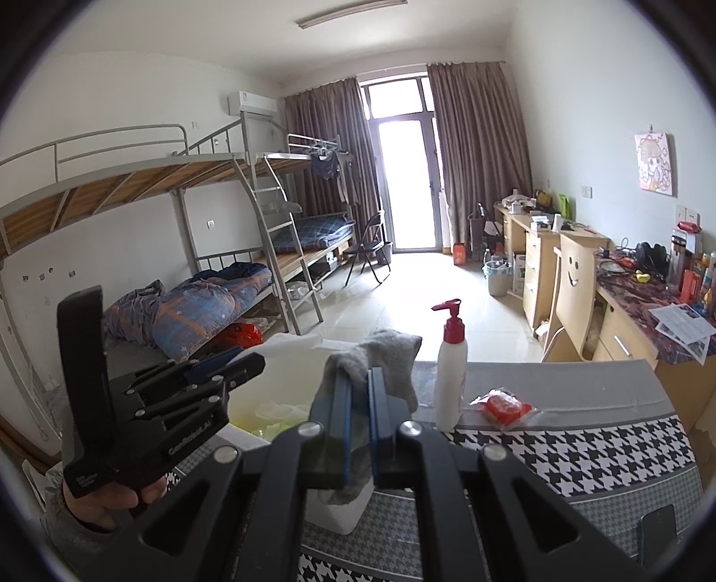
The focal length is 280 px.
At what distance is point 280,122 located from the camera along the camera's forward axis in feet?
10.896

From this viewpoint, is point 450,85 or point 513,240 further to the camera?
point 450,85

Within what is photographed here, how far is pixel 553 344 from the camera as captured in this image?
1.175 m

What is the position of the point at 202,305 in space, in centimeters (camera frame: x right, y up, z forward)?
(-83.0, 0.1, 129.8)

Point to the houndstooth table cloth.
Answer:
(582,452)

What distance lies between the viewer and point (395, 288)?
285.1 cm

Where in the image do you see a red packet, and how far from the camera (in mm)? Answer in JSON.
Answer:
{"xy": [504, 405], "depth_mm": 354}

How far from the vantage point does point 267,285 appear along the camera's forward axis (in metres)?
2.013

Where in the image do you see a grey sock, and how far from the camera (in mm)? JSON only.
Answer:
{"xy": [385, 358], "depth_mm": 128}

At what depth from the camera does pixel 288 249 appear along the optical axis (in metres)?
3.040

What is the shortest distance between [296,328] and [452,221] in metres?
2.501

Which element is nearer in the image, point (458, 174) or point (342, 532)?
point (342, 532)

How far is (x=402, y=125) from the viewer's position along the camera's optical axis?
317.8cm

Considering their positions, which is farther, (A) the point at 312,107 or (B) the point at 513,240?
(A) the point at 312,107

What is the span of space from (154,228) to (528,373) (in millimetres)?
2715

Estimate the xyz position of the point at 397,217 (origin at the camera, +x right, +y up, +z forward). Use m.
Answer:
(0.553, 1.265, 3.797)

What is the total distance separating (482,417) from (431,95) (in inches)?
149.65

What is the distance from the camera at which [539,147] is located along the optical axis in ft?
7.223

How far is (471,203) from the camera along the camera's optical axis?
125.53 inches

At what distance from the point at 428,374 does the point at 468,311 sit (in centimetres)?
189.0
